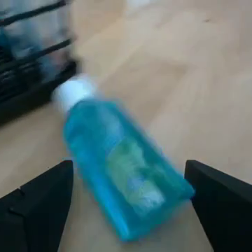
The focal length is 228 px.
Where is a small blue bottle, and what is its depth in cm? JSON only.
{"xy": [122, 171], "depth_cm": 9.4}
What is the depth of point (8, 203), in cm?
6.5
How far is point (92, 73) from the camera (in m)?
0.176
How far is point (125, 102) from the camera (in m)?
0.154
